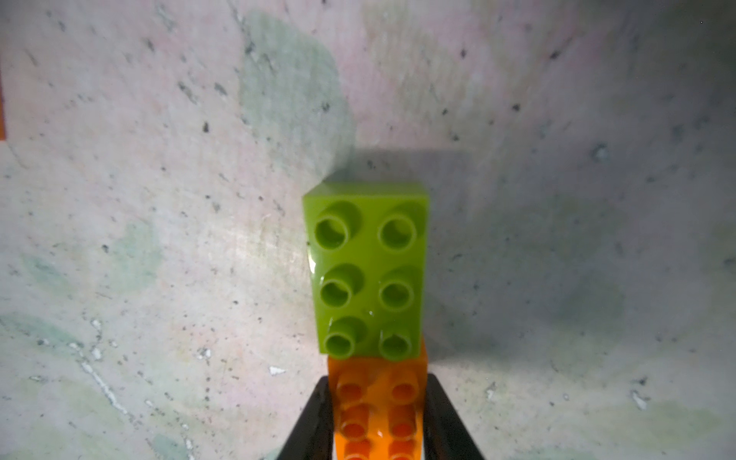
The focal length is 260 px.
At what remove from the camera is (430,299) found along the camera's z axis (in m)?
0.09

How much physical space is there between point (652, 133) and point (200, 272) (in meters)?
0.15

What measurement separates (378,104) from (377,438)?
0.10 metres

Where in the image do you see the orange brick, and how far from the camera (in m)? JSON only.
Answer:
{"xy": [378, 414], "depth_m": 0.083}

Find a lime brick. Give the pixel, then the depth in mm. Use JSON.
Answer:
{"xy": [368, 270], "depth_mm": 68}

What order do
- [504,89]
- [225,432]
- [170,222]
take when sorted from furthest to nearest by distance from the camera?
1. [225,432]
2. [170,222]
3. [504,89]

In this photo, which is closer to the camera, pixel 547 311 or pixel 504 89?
pixel 504 89

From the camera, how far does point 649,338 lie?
0.09 m

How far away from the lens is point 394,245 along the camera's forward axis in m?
0.06

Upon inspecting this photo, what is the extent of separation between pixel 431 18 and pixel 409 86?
1.5 centimetres

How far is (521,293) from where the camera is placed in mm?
90

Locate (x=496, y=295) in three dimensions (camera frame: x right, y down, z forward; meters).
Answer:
(0.044, 0.019, 0.091)

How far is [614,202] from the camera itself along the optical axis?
77 millimetres

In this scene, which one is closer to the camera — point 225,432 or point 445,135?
point 445,135

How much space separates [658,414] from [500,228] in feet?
0.34

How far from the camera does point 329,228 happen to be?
0.07 metres

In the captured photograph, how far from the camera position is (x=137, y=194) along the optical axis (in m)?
0.09

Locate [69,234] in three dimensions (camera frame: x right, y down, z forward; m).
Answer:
(-0.111, -0.001, 0.095)

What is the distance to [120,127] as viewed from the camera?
80mm
